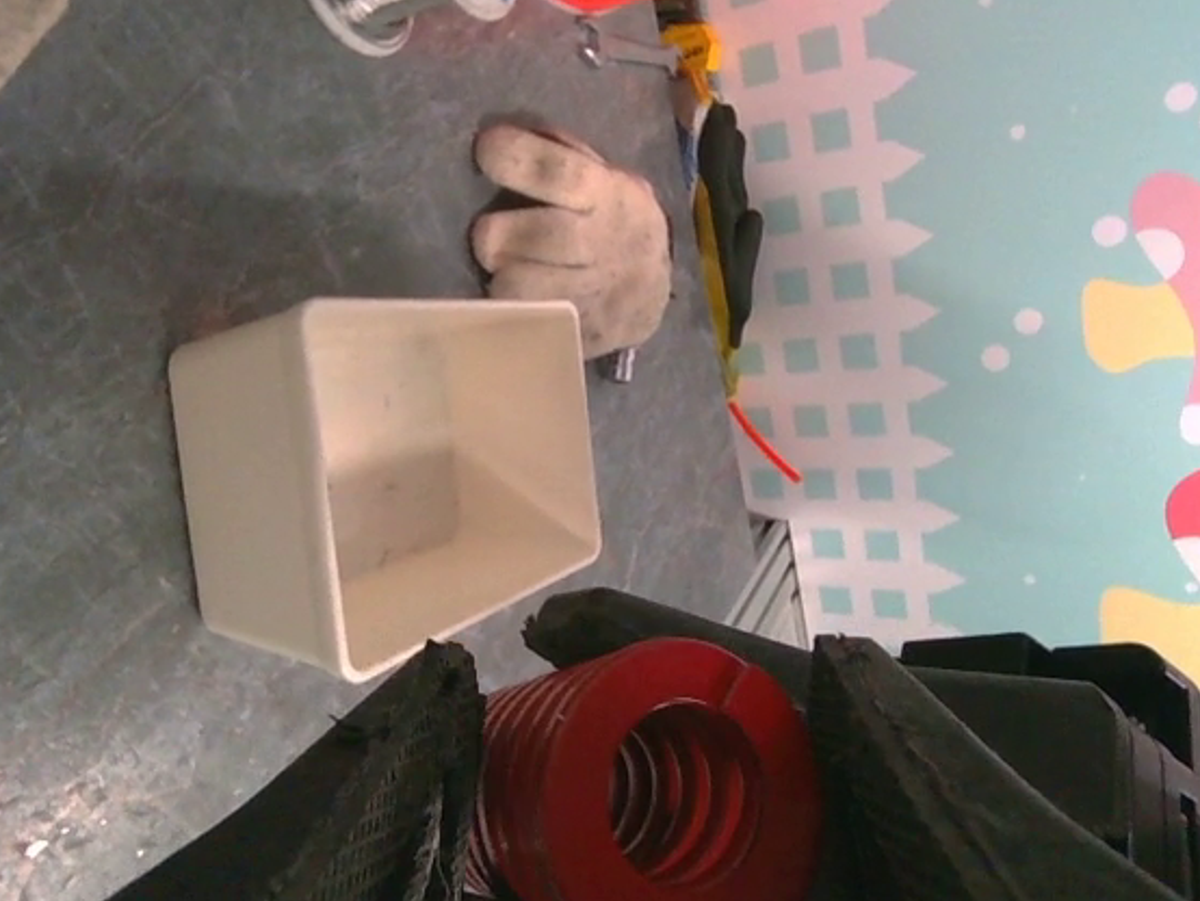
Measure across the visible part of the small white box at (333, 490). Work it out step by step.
Actual span ≈ 15.6 cm
Opposite edges: (186, 510), (592, 457)
Span in pixels = √((592 − 186)² + (510 − 457)²) = 409 px
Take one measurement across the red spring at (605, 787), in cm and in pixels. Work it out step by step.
Actual span ≈ 3.6 cm
Opposite edges: (481, 787), (817, 787)
Span in pixels = 817 − 481 = 336 px
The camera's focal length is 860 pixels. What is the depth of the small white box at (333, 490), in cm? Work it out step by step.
Distance from the camera = focal length × actual span ÷ span in pixels = 860 × 15.6 ÷ 409 = 32.8 cm
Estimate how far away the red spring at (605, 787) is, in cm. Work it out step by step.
Distance from the camera = focal length × actual span ÷ span in pixels = 860 × 3.6 ÷ 336 = 9.2 cm
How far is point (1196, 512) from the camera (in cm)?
67.8
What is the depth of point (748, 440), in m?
0.810
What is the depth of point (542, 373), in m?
0.365
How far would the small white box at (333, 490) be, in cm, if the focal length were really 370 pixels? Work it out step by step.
Distance from the camera = focal length × actual span ÷ span in pixels = 370 × 15.6 ÷ 409 = 14.1 cm
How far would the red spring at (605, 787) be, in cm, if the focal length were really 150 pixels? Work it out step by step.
Distance from the camera = focal length × actual span ÷ span in pixels = 150 × 3.6 ÷ 336 = 1.6 cm
